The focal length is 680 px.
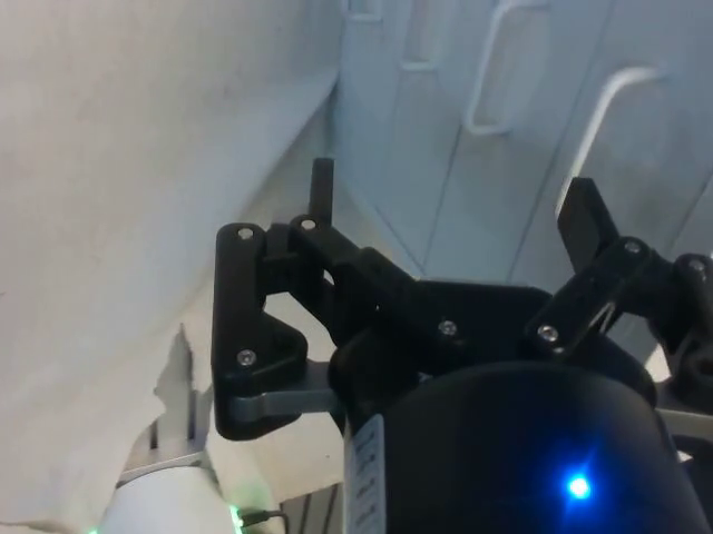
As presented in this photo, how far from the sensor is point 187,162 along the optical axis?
20.54 inches

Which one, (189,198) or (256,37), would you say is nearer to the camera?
(256,37)

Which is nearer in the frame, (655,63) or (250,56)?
(655,63)

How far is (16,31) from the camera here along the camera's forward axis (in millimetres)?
422

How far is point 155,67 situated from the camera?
470 millimetres

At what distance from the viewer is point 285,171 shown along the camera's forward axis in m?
0.562

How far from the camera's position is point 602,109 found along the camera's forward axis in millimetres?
250

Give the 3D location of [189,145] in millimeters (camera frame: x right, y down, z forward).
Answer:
(-127, -101, 514)

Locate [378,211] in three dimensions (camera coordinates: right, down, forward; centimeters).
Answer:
(1.5, -5.0, 50.0)

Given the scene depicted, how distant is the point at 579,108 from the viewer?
29.4cm

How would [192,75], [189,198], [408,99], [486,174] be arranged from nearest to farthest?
[486,174]
[408,99]
[192,75]
[189,198]

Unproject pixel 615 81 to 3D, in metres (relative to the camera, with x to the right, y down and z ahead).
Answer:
(0.093, -0.071, 0.247)

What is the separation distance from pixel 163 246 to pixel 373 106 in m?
0.211

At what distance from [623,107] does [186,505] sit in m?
0.617

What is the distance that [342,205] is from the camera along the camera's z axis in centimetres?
60.8

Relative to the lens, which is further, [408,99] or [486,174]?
[408,99]

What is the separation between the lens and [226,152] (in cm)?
52.4

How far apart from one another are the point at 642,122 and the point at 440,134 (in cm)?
15.4

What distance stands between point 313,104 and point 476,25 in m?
0.194

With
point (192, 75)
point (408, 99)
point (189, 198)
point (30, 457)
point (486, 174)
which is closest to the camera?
point (486, 174)

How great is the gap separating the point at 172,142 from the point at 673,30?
36.5 cm

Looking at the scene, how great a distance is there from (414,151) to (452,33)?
8.2cm

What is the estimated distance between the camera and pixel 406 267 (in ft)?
1.540
